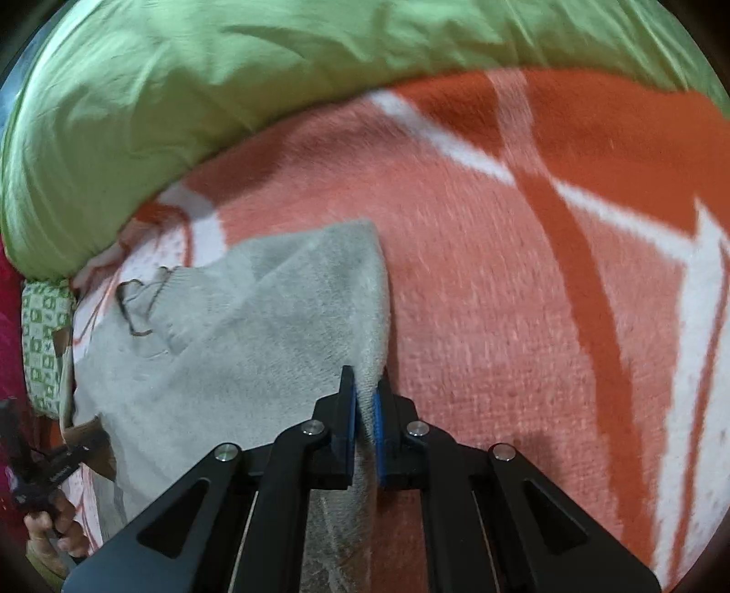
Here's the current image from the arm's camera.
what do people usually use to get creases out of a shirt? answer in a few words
a hot iron

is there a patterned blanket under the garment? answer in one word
yes

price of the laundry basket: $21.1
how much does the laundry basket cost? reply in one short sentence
the laundry basket costs $21.1.

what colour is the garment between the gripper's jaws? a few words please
light grey

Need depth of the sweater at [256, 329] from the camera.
6.4 inches

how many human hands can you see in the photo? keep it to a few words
just one

